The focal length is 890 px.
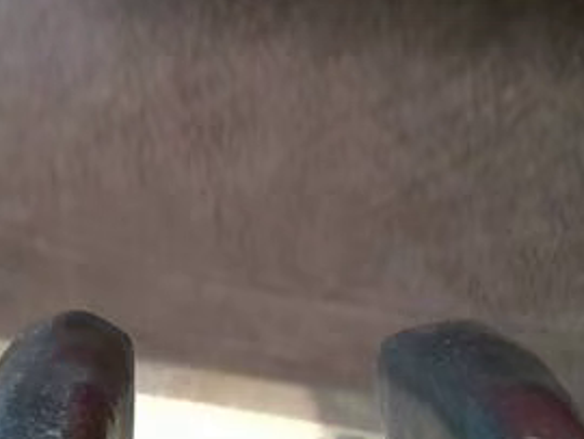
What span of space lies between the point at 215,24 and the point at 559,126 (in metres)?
0.086

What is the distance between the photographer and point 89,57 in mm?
228

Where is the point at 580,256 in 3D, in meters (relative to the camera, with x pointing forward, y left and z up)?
(0.225, -0.070, -0.009)

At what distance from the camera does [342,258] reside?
0.778 ft

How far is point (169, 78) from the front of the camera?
0.740ft

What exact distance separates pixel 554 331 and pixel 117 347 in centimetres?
17.4

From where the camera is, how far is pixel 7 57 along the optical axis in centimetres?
23.3

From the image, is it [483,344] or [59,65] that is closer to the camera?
[483,344]

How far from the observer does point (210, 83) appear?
22.4 cm

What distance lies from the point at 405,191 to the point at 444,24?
4.0 centimetres

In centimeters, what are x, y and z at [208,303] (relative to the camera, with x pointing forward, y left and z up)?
(25.5, 2.5, -2.5)

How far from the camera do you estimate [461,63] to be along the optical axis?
0.214 m

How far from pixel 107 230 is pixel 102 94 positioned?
0.130 ft

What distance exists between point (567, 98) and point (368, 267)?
0.064m

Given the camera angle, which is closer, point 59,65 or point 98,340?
point 98,340

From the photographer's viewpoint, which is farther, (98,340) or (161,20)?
(161,20)

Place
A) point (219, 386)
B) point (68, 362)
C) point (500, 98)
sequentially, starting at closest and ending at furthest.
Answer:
1. point (68, 362)
2. point (500, 98)
3. point (219, 386)

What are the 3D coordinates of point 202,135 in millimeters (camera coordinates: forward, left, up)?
(228, 24, 22)

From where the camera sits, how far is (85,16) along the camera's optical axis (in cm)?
22.7

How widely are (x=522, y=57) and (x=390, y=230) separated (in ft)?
0.170

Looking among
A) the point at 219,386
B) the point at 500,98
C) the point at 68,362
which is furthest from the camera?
the point at 219,386

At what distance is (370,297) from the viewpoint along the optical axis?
24.2 cm

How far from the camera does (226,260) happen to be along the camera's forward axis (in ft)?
0.801
